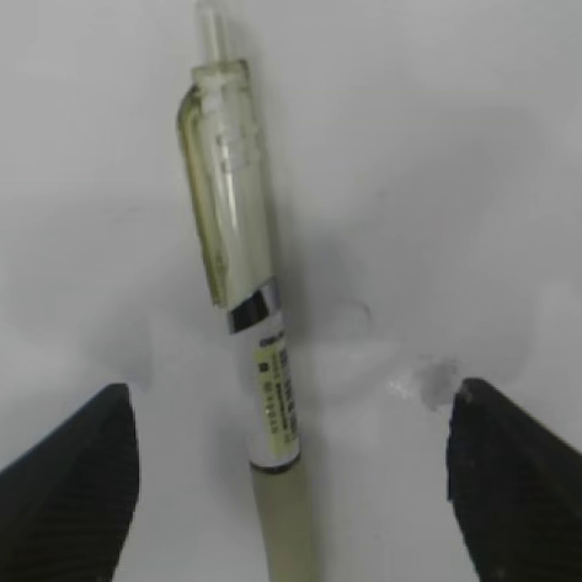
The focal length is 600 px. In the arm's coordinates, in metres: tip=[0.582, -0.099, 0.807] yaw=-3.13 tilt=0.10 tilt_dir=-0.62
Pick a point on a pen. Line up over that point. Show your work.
Pen: at (246, 334)
Spot straight below the gripper: (291, 379)
Offset right in the picture ≈ -0.010 m
Offset up in the picture ≈ 0.010 m
Picture right, in the arm's axes = (cos(yaw), sin(yaw)) = (cos(-3.13), sin(-3.13)) = (-1.000, -0.012)
Picture up, in the arm's axes = (-sin(yaw), cos(yaw)) = (0.012, -1.000)
Move = offset right × picture right + offset up × picture up = -0.010 × (-1.000, -0.012) + 0.010 × (0.012, -1.000) = (0.010, -0.010) m
New position = tip + move = (0.582, -0.099) + (0.010, -0.010) = (0.592, -0.109) m
Length of the move = √(0.010² + (-0.010)²) = 0.014 m
Already lined up (within 0.02 m)? 0.014 < 0.02, so yes
